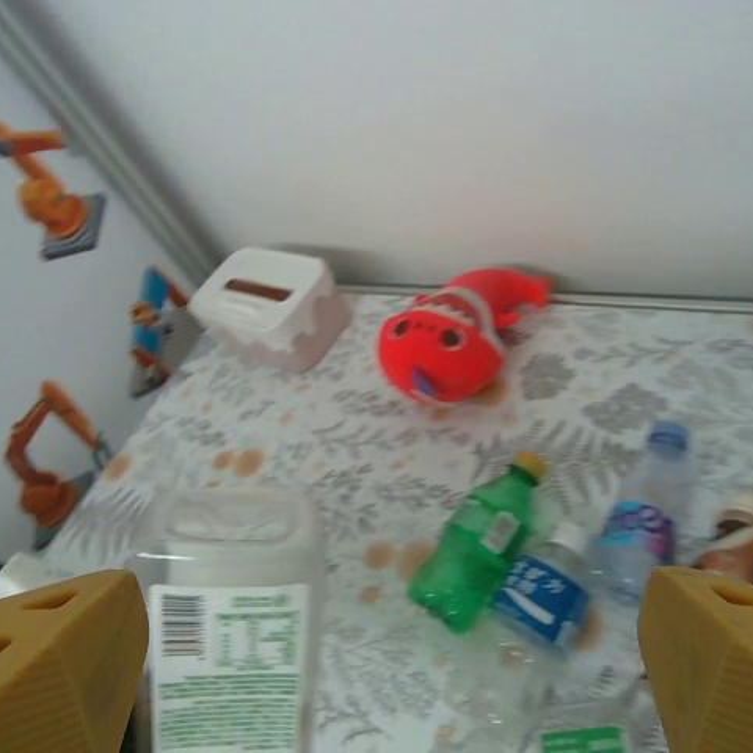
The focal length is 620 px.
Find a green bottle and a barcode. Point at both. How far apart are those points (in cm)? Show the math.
Green bottle: pixel (455, 584), depth ≈ 48.5 cm
Barcode: pixel (184, 612), depth ≈ 20.4 cm
Offset across the image ≈ 14.8 cm
Depth offset = 48.5 - 20.4 = 28.1 cm
Straight-line distance = √(offset across the image² + depth offset²) = √(14.8² + 28.1²) = 31.8 cm
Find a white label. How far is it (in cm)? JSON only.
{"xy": [228, 647], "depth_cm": 21.2}
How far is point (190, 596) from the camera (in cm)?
20.3
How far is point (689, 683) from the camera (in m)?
0.080
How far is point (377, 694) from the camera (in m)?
0.505
